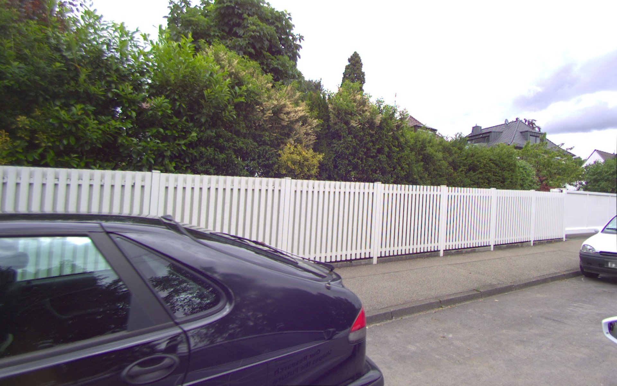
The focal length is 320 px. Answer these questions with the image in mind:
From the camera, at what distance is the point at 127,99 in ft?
14.9

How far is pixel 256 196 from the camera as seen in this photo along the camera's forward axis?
215 inches

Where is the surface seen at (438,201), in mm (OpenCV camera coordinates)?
(3155, 140, 7815)

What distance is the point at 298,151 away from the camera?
5.94 meters

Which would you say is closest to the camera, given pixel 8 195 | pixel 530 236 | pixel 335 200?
pixel 8 195

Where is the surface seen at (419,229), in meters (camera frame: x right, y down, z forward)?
(2.54, 0.77, 7.43)

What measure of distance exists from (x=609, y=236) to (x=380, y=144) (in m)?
4.96

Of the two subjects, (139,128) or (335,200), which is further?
(335,200)

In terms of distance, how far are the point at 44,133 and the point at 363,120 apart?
5.30 m

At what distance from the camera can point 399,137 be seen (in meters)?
7.33

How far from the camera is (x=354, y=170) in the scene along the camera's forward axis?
6.88 m

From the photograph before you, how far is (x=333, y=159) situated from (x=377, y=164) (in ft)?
3.68

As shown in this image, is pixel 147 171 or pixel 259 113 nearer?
pixel 147 171

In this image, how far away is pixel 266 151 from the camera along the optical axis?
18.8ft

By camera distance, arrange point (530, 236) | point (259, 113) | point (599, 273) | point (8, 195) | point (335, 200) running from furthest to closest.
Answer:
1. point (530, 236)
2. point (599, 273)
3. point (335, 200)
4. point (259, 113)
5. point (8, 195)

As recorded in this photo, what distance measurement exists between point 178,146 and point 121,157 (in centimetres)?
83

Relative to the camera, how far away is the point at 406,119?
283 inches

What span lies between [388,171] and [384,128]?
1.04 metres

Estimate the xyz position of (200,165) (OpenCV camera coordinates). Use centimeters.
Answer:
(-182, -47, 520)

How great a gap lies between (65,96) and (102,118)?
48 centimetres

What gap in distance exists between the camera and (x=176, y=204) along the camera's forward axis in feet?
15.8

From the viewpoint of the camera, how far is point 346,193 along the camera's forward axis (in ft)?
20.9

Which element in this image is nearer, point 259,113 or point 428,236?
point 259,113
